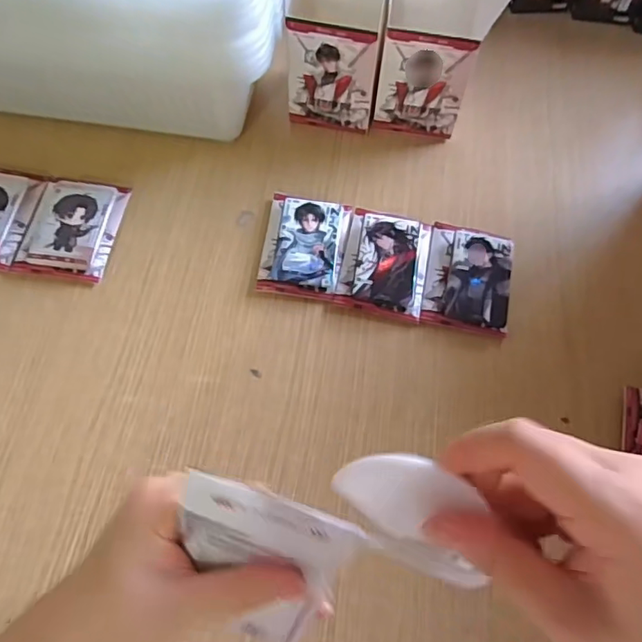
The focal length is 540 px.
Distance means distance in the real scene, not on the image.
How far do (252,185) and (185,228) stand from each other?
7.9 cm

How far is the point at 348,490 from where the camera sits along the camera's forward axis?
199 millimetres

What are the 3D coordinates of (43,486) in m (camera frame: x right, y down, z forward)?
(-0.198, 0.118, 0.388)

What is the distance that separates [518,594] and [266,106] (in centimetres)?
51.8

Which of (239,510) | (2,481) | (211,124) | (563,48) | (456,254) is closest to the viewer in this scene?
(239,510)

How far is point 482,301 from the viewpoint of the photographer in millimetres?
442

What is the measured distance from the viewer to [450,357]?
437 mm

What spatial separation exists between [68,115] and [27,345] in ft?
0.790

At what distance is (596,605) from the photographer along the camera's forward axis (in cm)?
16.2

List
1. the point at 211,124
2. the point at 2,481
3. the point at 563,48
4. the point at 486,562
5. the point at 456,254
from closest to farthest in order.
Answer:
the point at 486,562
the point at 2,481
the point at 456,254
the point at 211,124
the point at 563,48

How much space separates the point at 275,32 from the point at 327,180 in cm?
13.4

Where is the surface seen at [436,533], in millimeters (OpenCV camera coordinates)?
(42, 76, 189)

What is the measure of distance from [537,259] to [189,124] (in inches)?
13.79

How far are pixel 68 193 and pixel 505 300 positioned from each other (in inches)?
15.42

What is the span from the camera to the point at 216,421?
41.2 centimetres

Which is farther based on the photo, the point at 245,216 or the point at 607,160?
the point at 607,160

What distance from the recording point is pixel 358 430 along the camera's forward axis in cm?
40.7

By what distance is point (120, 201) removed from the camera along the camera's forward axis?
0.489 metres

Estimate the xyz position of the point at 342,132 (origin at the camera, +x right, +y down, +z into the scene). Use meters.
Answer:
(0.022, -0.193, 0.553)

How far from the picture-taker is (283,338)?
444mm

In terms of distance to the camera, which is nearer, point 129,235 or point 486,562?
point 486,562

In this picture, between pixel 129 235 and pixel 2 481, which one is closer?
pixel 2 481

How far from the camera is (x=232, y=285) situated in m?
0.466
